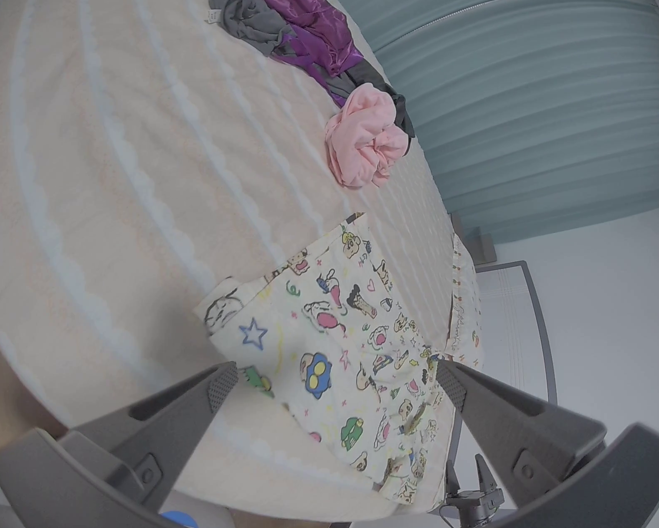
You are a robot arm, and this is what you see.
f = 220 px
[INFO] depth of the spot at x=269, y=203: 0.7 feet
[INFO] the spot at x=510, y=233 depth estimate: 4.6 feet
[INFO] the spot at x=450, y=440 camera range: 2.2 feet
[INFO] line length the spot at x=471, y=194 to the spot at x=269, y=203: 5.4 feet
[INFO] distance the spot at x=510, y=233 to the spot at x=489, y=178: 1.7 feet
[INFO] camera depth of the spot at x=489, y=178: 4.0 feet
